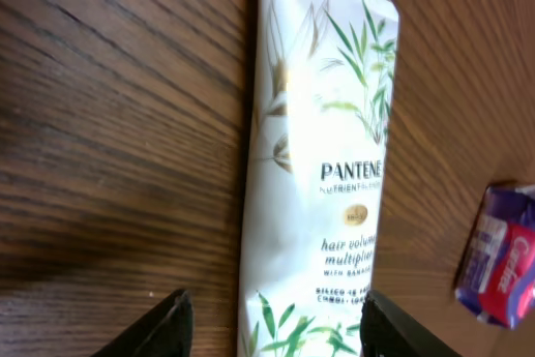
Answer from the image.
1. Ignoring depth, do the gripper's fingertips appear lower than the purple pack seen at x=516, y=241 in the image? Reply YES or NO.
YES.
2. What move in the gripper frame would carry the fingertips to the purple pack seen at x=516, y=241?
0.229 meters right / 0.109 meters down / 0.195 meters forward.
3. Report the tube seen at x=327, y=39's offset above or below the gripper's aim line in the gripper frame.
0.069 meters up.
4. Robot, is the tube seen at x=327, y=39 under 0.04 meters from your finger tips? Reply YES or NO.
NO.
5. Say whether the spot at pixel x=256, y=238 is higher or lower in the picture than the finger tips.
Higher.
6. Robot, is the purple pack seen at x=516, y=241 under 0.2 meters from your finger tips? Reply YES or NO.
NO.
